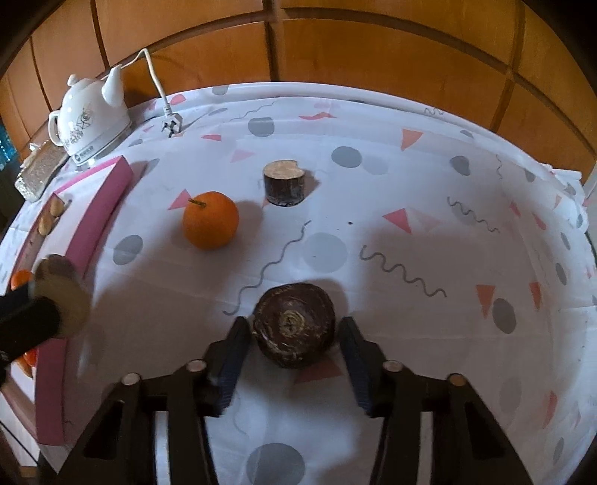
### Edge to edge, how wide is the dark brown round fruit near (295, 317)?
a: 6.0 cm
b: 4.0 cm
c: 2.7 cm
b

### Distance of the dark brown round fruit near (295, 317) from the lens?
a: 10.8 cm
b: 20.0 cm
a

